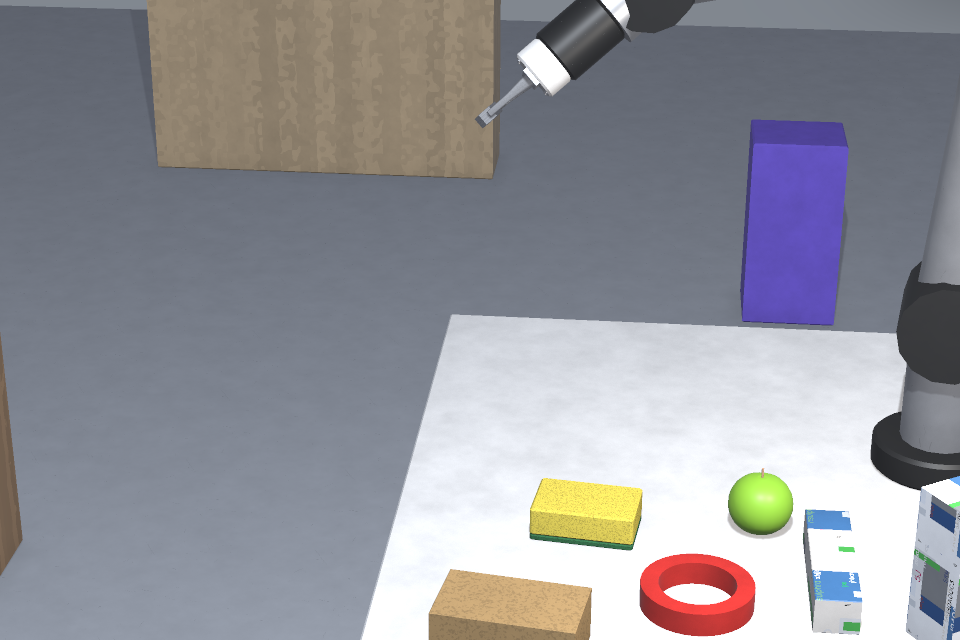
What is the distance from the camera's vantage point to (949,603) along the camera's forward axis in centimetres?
174.9

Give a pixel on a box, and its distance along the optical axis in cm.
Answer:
(832,572), 184.5 cm

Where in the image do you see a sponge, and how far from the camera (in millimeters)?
(586, 514), 1947 millimeters

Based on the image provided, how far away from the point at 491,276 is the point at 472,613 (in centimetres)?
270.8

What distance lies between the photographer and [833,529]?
1919 millimetres

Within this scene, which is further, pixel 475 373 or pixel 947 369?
pixel 475 373

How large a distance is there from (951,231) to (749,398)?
0.386 m

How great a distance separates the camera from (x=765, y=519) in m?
1.949

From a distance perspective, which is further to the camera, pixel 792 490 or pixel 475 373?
pixel 475 373

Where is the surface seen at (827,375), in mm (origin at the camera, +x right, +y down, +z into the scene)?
(422, 67, 2329)

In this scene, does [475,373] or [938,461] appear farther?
[475,373]

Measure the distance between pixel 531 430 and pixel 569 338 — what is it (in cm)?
25.9

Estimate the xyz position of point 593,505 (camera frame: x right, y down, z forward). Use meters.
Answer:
(0.116, 0.190, 1.963)

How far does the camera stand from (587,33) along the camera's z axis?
2.062 meters

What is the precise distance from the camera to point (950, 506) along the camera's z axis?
5.648ft

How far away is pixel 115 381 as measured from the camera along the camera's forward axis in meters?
3.916

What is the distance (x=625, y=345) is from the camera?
240.7 centimetres

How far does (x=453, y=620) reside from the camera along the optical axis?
174.3 cm

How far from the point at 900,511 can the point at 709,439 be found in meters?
0.246
